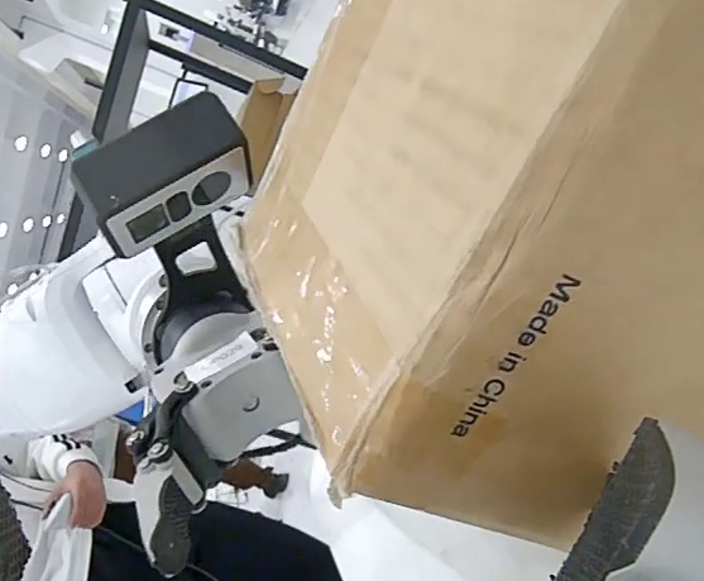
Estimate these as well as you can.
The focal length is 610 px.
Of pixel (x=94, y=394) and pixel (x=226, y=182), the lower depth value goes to pixel (x=226, y=182).
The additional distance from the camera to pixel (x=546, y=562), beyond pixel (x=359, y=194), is 0.133 meters.
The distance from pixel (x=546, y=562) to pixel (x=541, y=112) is 0.245 meters.
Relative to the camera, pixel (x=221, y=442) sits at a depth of 0.261 meters.
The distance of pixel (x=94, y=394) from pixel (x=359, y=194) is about 0.310 meters.
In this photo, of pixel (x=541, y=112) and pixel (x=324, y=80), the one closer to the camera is pixel (x=541, y=112).
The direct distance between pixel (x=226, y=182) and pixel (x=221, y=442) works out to 0.110 meters.
